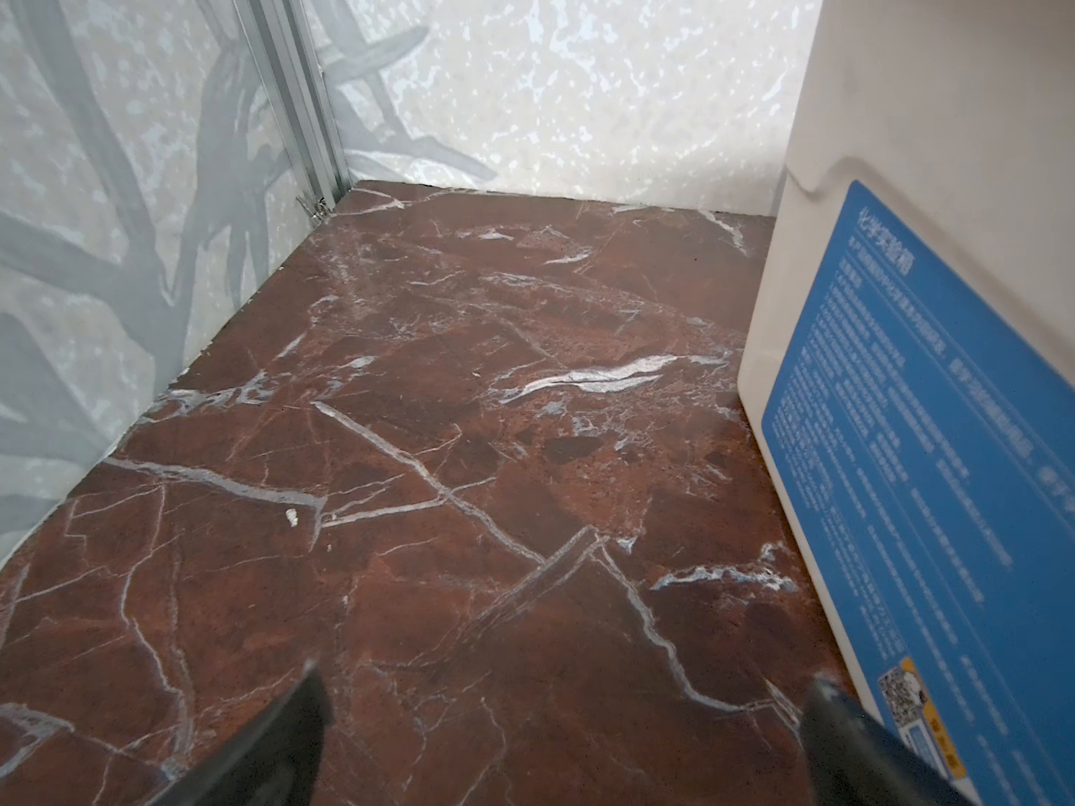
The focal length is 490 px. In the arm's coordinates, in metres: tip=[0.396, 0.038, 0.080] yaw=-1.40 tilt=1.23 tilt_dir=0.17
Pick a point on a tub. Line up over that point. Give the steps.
Tub: pixel (997, 113)
Where the gripper would land: (556, 789)
Offset right in the picture ≈ 0.086 m
Offset up in the picture ≈ 0.077 m
Picture right, in the arm's axes = (cos(yaw), sin(yaw)) = (cos(-1.40), sin(-1.40)) = (0.170, -0.985)
Picture up, in the arm's axes = (-sin(yaw), cos(yaw)) = (0.985, 0.170)
Move = offset right * picture right + offset up * picture up = 0.086 * (0.170, -0.985) + 0.077 * (0.985, 0.170) = (0.090, -0.072) m
Target = tip + move = (0.396, 0.038) + (0.090, -0.072) = (0.486, -0.034) m
Length of the move = sqrt(0.090^2 + (-0.072)^2) = 0.115 m
Lined up already (within 0.02 m)? 0.115 >= 0.02, so no
